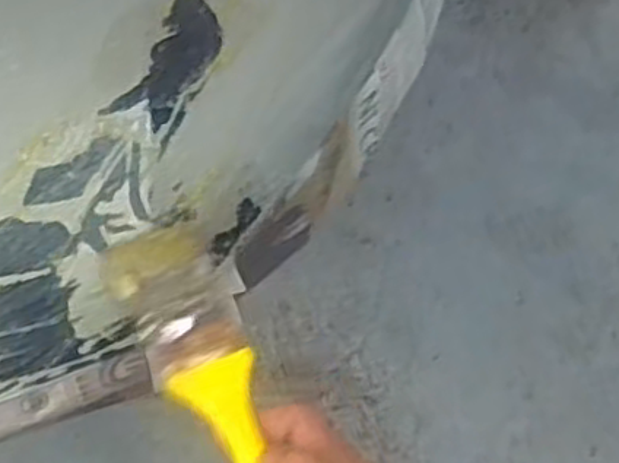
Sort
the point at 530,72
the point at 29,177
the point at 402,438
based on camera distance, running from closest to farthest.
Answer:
1. the point at 29,177
2. the point at 402,438
3. the point at 530,72

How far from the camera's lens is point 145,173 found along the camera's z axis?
529 millimetres

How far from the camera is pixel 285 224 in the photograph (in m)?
0.631

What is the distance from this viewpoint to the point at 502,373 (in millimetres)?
1487

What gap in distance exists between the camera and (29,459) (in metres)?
1.336

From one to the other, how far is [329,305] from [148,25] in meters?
1.042

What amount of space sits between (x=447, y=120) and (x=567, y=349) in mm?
424

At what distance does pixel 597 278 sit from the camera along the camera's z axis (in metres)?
1.610

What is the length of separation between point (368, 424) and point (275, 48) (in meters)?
0.981

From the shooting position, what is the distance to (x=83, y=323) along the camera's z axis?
1.689 ft

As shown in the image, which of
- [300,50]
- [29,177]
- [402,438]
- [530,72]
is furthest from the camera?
[530,72]

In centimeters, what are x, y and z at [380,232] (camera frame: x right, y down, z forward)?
(11.2, -0.1, 158.4)

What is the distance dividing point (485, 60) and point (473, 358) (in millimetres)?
568

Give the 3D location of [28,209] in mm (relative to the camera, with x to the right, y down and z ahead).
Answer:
(-156, -11, 506)

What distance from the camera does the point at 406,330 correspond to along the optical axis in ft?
4.986

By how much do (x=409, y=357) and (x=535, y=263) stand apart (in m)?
0.269

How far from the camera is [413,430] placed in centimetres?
147.1

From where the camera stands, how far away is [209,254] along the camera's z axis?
0.542 meters

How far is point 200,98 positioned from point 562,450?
41.85 inches

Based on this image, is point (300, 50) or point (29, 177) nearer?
point (29, 177)

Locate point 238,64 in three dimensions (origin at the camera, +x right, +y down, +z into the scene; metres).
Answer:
(-0.043, -0.102, 0.567)

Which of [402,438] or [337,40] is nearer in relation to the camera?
[337,40]
